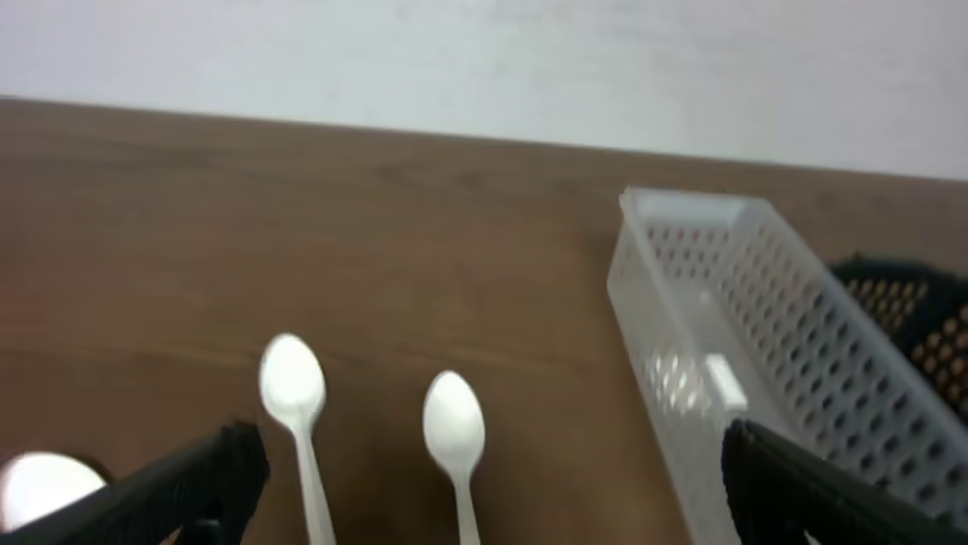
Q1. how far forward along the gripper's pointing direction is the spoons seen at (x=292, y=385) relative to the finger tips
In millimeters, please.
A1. Approx. 179 millimeters.

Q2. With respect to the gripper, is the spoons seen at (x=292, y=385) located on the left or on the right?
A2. I'd say left.

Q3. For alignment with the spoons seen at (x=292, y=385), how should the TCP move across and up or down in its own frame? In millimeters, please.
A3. Shift 125 millimeters left and 130 millimeters down.

